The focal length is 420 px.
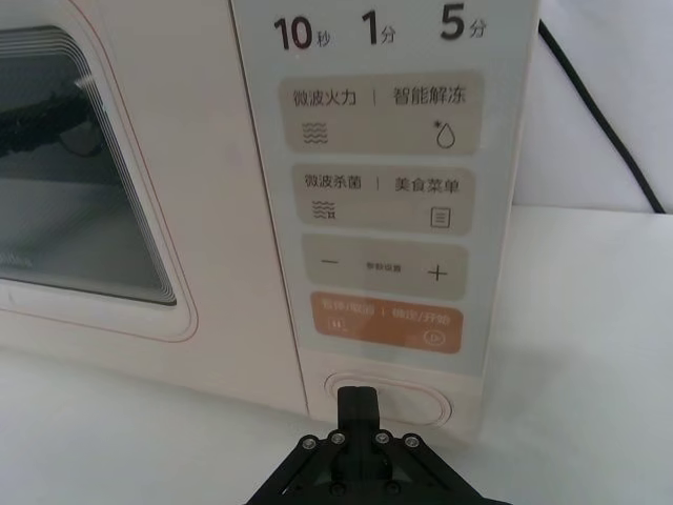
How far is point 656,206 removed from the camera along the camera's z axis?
38.1cm

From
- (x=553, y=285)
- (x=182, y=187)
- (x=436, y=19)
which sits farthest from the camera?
(x=553, y=285)

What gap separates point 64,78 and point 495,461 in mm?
248

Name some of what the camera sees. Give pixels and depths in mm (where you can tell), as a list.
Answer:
- black power cable [615,142]
- oval button [421,400]: 179 mm
- orange key [386,323]: 161 mm

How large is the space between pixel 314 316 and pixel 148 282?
8.8 centimetres

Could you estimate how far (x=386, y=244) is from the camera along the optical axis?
0.464 ft

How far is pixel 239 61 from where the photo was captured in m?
0.122

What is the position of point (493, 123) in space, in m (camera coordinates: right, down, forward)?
(0.041, -0.036, 0.111)

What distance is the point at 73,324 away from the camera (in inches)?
9.36

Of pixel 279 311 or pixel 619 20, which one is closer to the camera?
pixel 279 311

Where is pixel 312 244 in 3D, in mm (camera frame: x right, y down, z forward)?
(-10, -5, 151)

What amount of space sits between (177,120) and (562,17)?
0.329 m

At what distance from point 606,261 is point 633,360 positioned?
4.34 inches

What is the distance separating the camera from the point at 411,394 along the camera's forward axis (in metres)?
0.179

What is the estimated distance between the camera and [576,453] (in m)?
0.201

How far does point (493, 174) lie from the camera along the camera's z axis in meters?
0.118

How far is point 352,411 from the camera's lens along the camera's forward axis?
6.13 inches

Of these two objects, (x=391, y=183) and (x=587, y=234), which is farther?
(x=587, y=234)
